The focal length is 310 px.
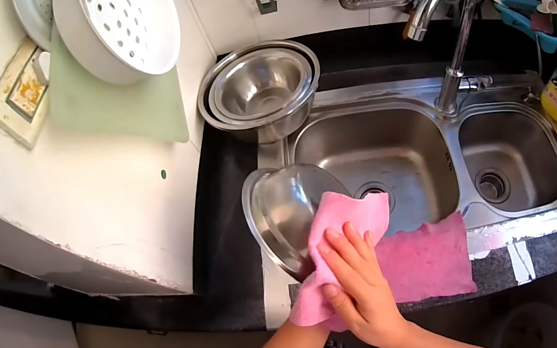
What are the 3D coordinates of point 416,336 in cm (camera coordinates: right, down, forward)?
(15.2, 18.8, 29.9)

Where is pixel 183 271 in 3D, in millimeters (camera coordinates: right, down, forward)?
(-172, 165, 512)

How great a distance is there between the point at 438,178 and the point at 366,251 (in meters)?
0.472

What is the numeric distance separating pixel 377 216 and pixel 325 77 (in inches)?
19.93

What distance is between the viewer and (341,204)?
0.312 m

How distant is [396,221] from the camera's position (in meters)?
0.730

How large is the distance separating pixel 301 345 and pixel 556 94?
0.758m

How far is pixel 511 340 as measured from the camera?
0.806 metres

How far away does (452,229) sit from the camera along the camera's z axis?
20.19 inches

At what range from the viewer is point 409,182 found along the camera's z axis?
789 millimetres

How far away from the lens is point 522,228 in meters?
0.471

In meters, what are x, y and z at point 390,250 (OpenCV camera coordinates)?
(0.200, 0.139, 0.526)

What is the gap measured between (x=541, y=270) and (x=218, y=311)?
0.639 m

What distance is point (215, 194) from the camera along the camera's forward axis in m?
0.674

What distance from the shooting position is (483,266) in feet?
1.532

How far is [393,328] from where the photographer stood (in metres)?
0.300

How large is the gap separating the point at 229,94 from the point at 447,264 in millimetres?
583

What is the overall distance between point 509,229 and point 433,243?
0.551ft
